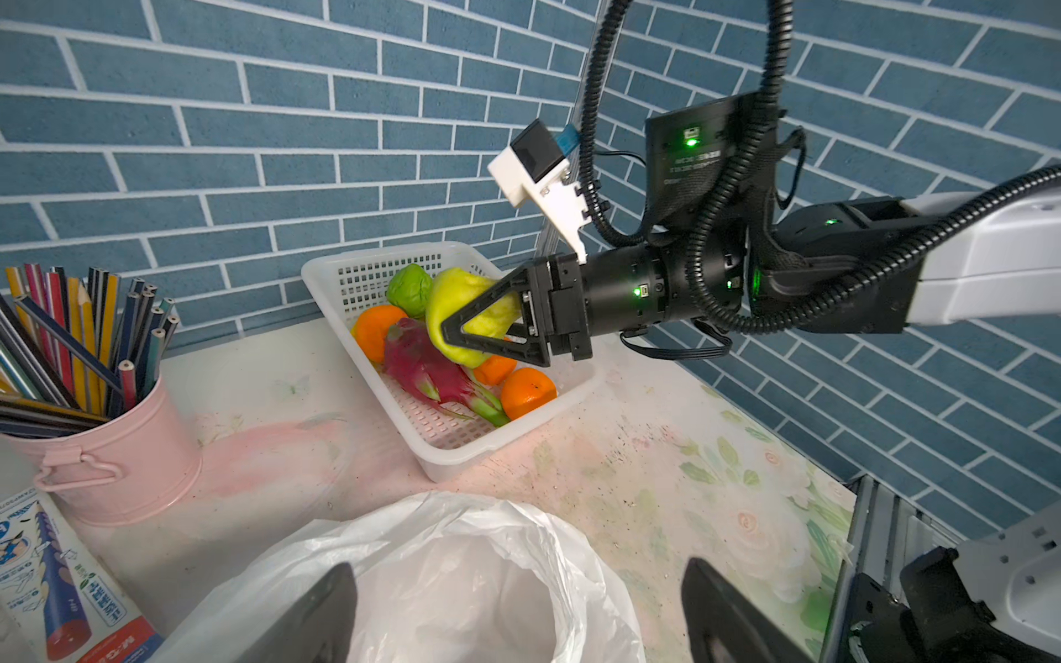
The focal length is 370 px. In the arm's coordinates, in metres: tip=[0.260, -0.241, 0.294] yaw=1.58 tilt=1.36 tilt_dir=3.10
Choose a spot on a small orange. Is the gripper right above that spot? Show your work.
Small orange: pixel (528, 390)
Going straight down, the gripper lands: below the image
Error right in the image ≈ 0.075 m
Error up in the image ≈ 0.306 m
Image right, in the arm's axes = (cos(yaw), sin(yaw)) = (cos(1.58), sin(1.58)) = (-0.009, 1.000)
Image up, in the arm's axes = (-sin(yaw), cos(yaw)) = (-1.000, -0.009)
Move = error right * image right + error up * image up = 0.075 * (-0.009, 1.000) + 0.306 * (-1.000, -0.009) = (-0.307, 0.072) m
New position = tip + move = (0.260, -0.241) + (-0.307, 0.072) = (-0.047, -0.169) m
Distance to move = sqrt((-0.307)^2 + 0.072^2) = 0.315 m
Lined up (within 0.02 m)? 0.315 >= 0.02, so no
